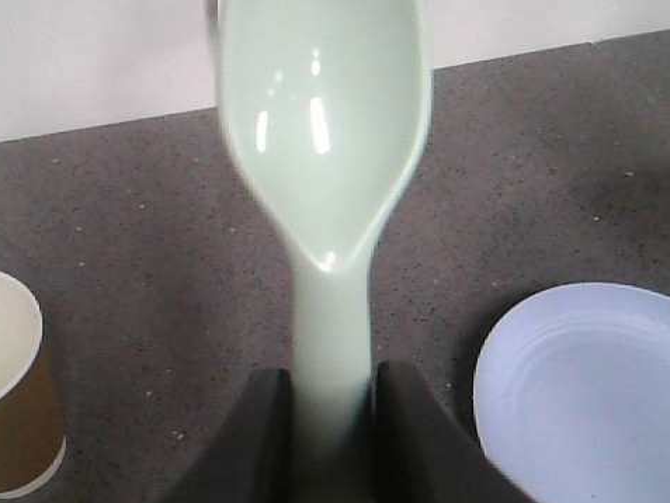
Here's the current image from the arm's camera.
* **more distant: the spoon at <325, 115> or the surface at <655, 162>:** the surface at <655, 162>
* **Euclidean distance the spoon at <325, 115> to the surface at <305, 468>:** 6.0 centimeters
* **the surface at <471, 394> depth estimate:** 48.3 centimeters
